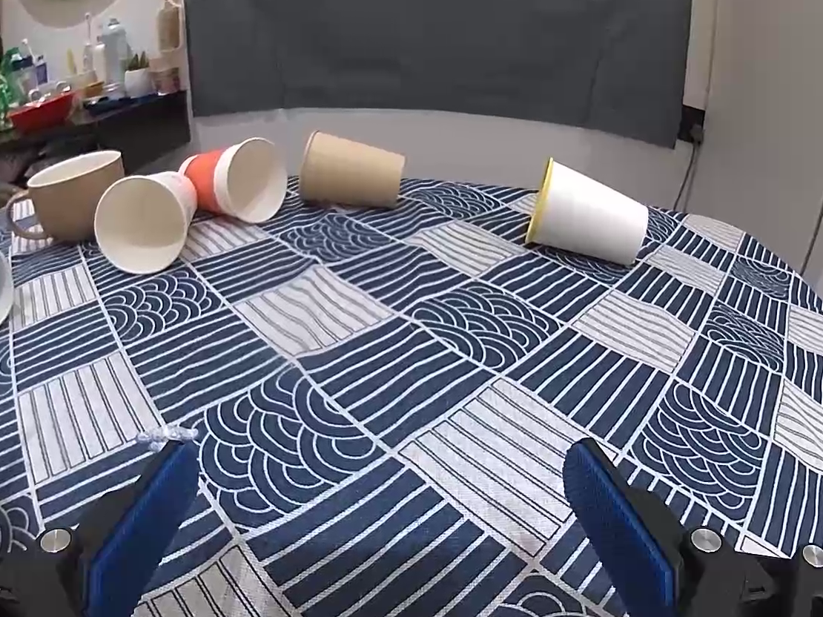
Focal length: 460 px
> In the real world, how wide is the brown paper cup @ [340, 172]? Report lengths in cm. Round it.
6
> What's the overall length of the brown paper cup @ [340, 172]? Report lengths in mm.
88
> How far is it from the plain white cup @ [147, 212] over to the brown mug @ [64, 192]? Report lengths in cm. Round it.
11
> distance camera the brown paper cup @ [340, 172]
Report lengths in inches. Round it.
15
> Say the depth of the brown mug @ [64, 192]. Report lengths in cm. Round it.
32
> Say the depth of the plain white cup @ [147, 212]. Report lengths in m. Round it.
0.31
